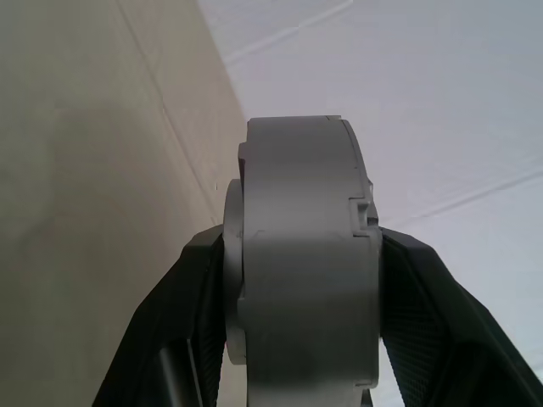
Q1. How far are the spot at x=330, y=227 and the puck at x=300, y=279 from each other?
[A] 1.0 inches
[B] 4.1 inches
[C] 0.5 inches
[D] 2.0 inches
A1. C

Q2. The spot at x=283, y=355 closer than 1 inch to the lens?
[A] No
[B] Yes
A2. A

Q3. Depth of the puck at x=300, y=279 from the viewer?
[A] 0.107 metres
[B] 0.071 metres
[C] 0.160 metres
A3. B

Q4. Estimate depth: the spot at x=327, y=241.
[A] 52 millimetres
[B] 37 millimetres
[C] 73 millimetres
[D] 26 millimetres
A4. C

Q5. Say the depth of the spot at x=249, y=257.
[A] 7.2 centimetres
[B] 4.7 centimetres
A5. A

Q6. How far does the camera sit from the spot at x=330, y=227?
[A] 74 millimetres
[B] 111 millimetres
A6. A

